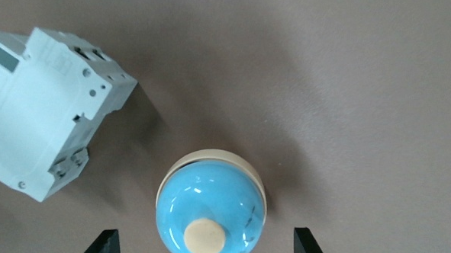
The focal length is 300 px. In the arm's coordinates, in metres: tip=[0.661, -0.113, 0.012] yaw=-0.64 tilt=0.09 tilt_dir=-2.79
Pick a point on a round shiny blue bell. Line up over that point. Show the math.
Round shiny blue bell: at (210, 219)
Where the gripper would land: (206, 233)
Offset right in the image ≈ 0.004 m
Offset up in the image ≈ 0.018 m
Image right, in the arm's axes = (cos(yaw), sin(yaw)) = (cos(-0.64), sin(-0.64)) = (0.802, -0.597)
Image up, in the arm's axes = (-sin(yaw), cos(yaw)) = (0.597, 0.802)
Move = offset right × image right + offset up × image up = 0.004 × (0.802, -0.597) + 0.018 × (0.597, 0.802) = (0.014, 0.012) m
New position = tip + move = (0.661, -0.113) + (0.014, 0.012) = (0.675, -0.101) m
Distance to move = √(0.014² + 0.012²) = 0.018 m
Lined up before moving (within 0.02 m)? 0.018 < 0.02, so yes
